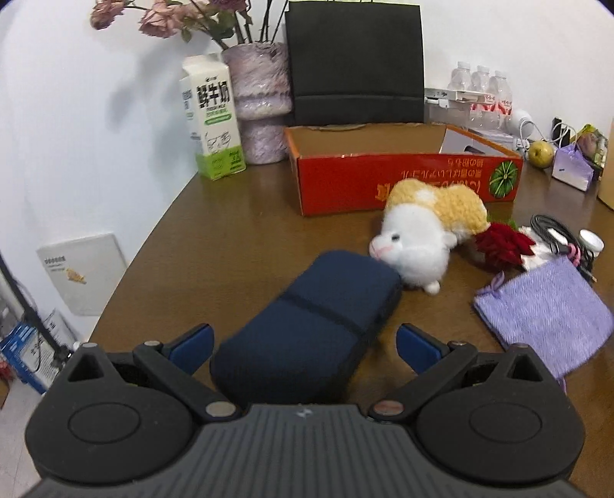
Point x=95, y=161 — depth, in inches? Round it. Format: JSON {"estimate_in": 23}
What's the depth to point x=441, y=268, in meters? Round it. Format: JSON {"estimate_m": 0.20}
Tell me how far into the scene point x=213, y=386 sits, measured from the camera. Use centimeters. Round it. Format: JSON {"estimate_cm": 16}
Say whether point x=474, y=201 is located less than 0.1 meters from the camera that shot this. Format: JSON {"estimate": false}
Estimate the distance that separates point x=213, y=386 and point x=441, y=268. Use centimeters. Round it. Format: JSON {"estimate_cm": 18}
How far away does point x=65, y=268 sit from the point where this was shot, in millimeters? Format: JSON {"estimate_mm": 742}
